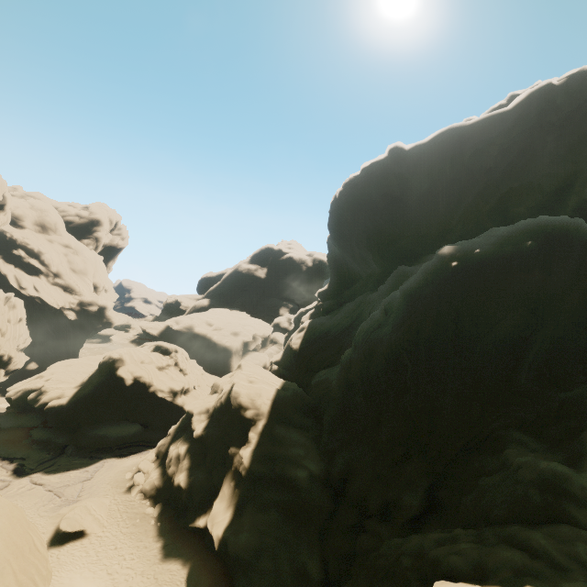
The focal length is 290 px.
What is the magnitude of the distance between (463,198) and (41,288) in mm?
80381

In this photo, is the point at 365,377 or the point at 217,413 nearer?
the point at 365,377

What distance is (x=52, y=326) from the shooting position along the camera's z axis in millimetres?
63938

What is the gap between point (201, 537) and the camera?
23.4 metres

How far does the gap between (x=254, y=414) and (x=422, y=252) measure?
28837 mm

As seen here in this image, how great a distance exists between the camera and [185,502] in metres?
25.4

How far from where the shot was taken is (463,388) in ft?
67.2

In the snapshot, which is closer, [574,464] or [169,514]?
[574,464]

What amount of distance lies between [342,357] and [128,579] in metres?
23.2

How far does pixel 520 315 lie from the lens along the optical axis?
2005cm

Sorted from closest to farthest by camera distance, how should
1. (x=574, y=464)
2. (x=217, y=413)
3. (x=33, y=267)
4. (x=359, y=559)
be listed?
(x=574, y=464) → (x=359, y=559) → (x=217, y=413) → (x=33, y=267)

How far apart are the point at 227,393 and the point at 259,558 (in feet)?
49.5

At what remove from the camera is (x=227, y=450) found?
91.0ft

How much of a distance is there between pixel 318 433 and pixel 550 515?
19.6 m

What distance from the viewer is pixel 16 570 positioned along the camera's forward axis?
38.8 feet

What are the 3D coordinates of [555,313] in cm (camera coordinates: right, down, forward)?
(1638, 123, 1836)

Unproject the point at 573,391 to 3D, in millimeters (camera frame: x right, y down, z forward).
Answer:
(17259, 6017, 18078)

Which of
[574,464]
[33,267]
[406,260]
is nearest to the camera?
[574,464]

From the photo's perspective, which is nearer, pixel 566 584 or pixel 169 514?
pixel 566 584

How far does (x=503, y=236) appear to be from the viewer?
20875mm

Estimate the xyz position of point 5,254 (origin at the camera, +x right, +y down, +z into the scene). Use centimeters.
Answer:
(-6282, -852, 6412)

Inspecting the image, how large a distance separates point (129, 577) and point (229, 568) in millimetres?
7746

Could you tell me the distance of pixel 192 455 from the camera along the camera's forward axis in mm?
29312
